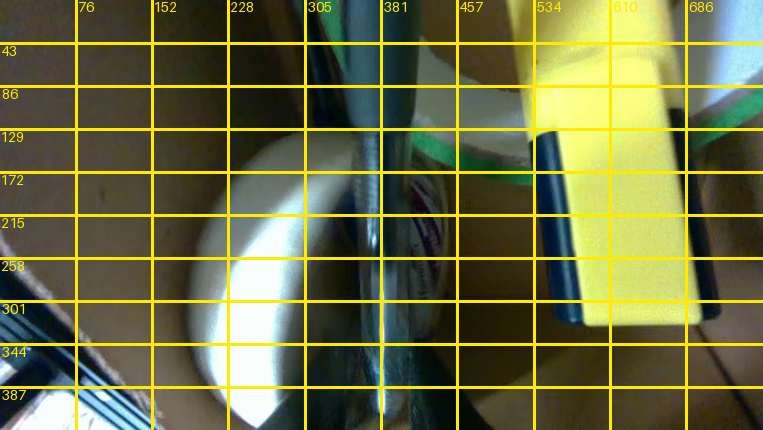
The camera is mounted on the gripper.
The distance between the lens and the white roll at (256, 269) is 3.3 in.
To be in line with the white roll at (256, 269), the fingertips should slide 1.0 in to the left.
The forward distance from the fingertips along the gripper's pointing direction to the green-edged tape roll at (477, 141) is 0.5 in.
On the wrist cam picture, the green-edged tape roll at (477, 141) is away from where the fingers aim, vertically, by 2.0 in up.
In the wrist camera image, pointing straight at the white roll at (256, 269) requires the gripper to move up.
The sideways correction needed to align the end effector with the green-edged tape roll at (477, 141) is 0.9 in to the right.
